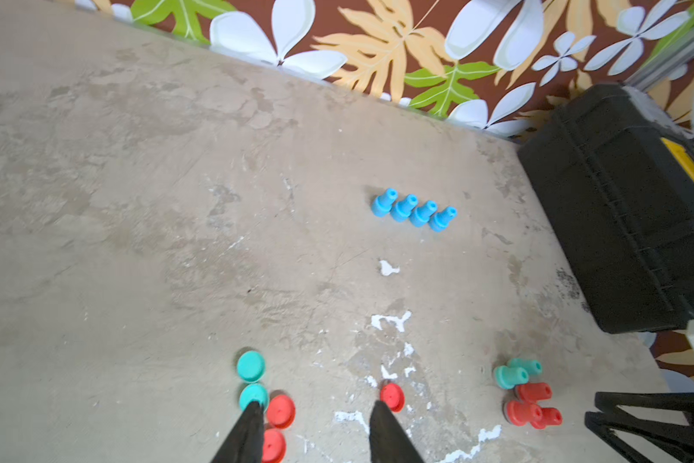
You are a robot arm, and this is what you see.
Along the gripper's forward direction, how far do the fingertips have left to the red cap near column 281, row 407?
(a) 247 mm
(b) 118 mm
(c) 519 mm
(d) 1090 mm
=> (b) 118 mm
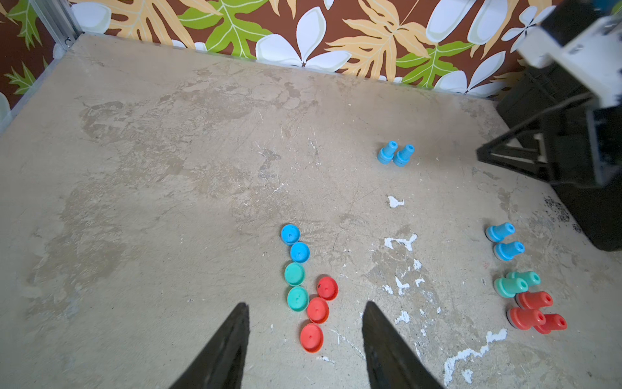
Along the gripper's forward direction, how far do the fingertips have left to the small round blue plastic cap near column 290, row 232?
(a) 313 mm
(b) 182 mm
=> (b) 182 mm
